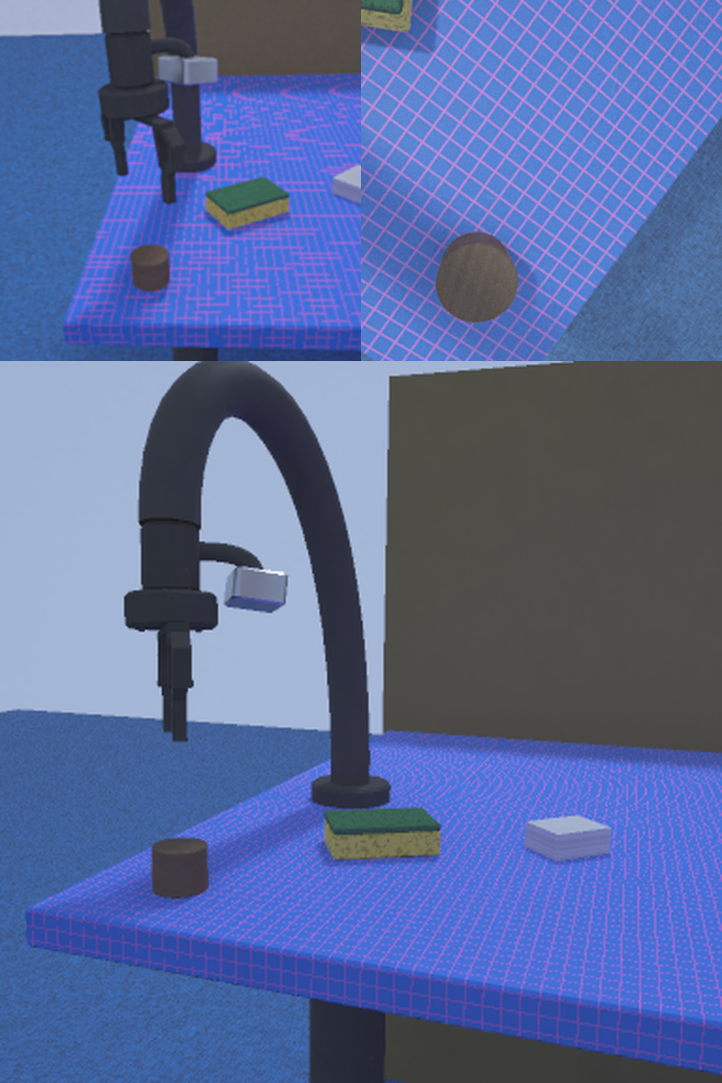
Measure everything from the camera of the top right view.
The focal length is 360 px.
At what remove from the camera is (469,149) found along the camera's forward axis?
207 millimetres

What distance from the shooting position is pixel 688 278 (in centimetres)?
97.8

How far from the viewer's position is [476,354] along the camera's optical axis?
21.1cm

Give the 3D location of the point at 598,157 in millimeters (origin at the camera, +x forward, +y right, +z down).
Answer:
(223, 34, -13)

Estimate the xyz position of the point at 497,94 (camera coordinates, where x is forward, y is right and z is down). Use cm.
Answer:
(21.0, -2.6, -4.9)

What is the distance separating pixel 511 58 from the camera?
0.211 meters

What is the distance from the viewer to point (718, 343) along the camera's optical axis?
1.005 metres

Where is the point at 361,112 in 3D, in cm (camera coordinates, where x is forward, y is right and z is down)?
(19.5, -9.9, -3.7)

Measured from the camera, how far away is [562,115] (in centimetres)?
21.8

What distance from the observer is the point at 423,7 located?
0.201 metres

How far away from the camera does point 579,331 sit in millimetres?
922

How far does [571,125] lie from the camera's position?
8.62 inches
